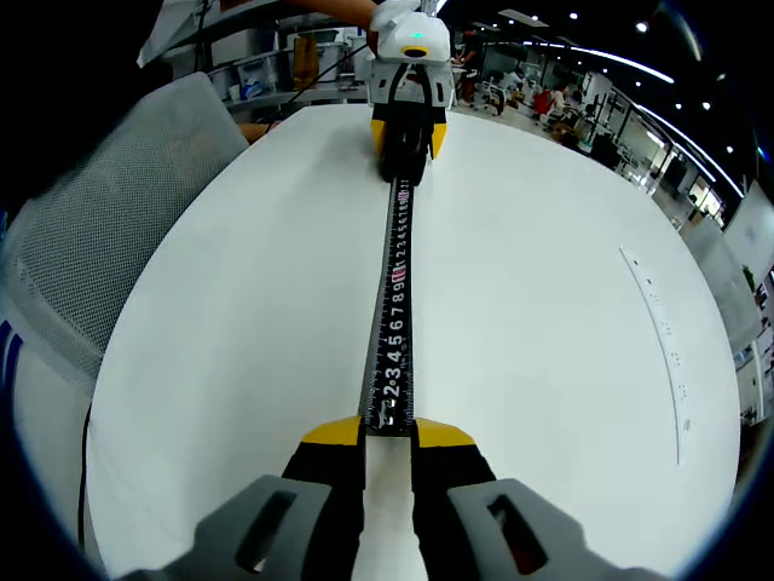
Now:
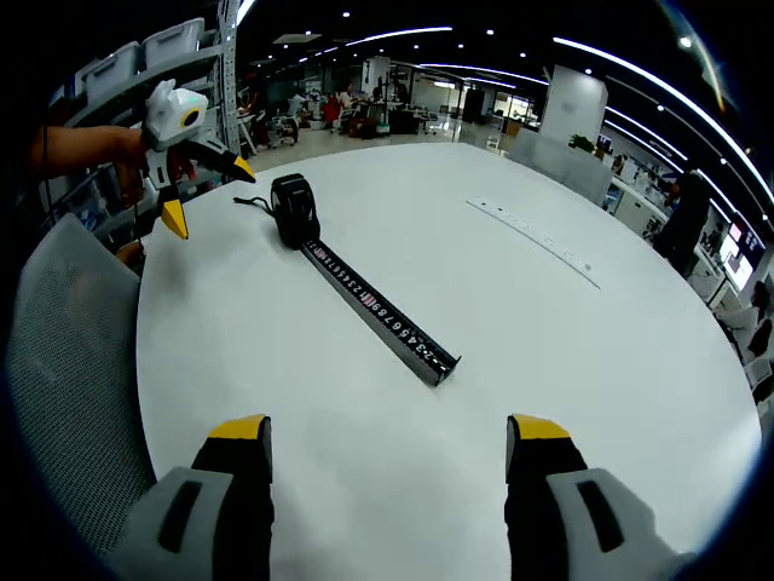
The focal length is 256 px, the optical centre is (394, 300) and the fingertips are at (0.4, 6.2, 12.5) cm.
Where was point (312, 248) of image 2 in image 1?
[401, 188]
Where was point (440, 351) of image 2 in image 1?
[406, 398]
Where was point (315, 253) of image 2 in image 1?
[398, 194]
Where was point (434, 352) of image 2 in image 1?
[400, 394]
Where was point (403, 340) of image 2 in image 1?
[384, 347]
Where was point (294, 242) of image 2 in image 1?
[387, 172]
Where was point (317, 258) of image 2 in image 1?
[396, 199]
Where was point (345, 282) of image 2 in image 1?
[397, 239]
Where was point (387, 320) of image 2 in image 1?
[394, 310]
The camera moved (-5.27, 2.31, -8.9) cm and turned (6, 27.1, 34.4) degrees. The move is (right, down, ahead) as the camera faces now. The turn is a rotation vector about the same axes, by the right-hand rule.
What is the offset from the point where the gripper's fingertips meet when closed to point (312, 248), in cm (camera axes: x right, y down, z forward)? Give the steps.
Match in image 1: (401, 188)
Lens distortion: small
With the camera's turn undone = (401, 188) rotated by (-6, -27.1, -34.4) degrees = (213, 258)
Parallax in x = 213 - 312 = -99 px
Pixels from centre = 213 - 394 = -181 px
Depth = (focal length × move right - pixels from centre × move ahead) / parallax = (256 × (-5.27) - (-181) × (-8.9)) / (-99) = (-1349.12 - 1610.9) / (-99) = -2960.02 / (-99) = 29.9 cm
Right of the camera ≈ -10.0 cm
Down from the camera ≈ -6.4 cm
Offset = (right, down, depth) - fingertips = (-10.0, -6.4, 29.9) - (0.4, 6.2, 12.5) = (-10.4, -12.6, 17.4) cm
If I closed now, would that point be between the fingertips? no
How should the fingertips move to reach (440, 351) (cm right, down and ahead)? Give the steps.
Match in image 1: (406, 398)
Lens distortion: small
With the camera's turn undone = (406, 398) rotated by (-6, -27.1, -34.4) degrees = (353, 444)
Parallax in y = 444 - 351 = 93 px
Pixels from centre = 444 - 300 = 144 px
Depth = (focal length × move down - pixels from centre × move ahead) / parallax = (256 × 2.31 - 144 × (-8.9)) / 93 = (591.36 - (-1281.6)) / 93 = 1872.96 / 93 = 20.1 cm
Right of the camera ≈ 3.8 cm
Down from the camera ≈ 4.1 cm
Offset = (right, down, depth) - fingertips = (3.8, 4.1, 20.1) - (0.4, 6.2, 12.5) = (3.4, -2.1, 7.6) cm
If I closed now, would that point be between the fingertips? no
